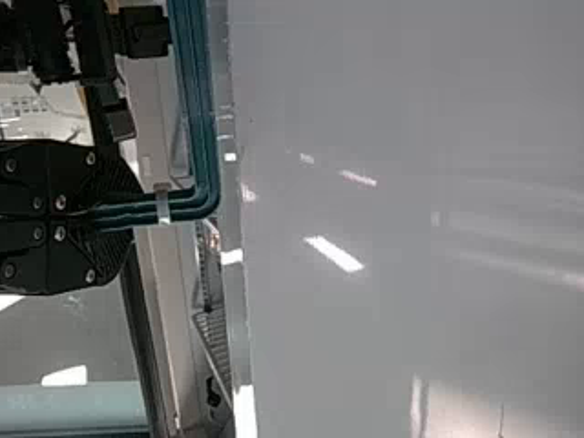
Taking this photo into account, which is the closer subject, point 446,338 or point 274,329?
point 274,329

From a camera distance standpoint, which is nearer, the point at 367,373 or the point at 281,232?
the point at 281,232

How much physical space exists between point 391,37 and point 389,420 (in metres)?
0.285

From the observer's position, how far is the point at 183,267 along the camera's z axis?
2.505 ft

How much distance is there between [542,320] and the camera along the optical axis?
1.260 feet

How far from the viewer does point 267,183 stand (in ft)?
0.676

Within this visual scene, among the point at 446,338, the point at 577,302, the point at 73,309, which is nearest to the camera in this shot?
the point at 446,338

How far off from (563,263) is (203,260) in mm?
574

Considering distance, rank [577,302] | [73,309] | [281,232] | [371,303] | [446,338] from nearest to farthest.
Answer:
[281,232] < [371,303] < [446,338] < [577,302] < [73,309]

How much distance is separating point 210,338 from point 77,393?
0.382 metres

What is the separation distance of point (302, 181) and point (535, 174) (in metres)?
0.194

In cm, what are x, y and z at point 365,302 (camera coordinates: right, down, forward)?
(4.8, 5.5, 26.7)

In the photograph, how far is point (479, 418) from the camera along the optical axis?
1.293 ft

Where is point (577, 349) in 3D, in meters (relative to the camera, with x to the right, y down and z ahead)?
(0.302, 0.139, 0.440)

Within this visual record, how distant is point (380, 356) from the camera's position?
29.3 centimetres

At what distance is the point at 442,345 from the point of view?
0.323 metres

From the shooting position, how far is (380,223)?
0.250 meters

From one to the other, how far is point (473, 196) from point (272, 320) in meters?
0.161

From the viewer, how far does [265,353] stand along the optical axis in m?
0.242

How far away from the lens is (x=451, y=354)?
33.3cm

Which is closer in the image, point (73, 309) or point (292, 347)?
point (292, 347)

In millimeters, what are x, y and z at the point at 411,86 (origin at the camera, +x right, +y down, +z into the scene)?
(67, -75, 227)

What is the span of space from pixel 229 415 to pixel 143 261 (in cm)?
39.2
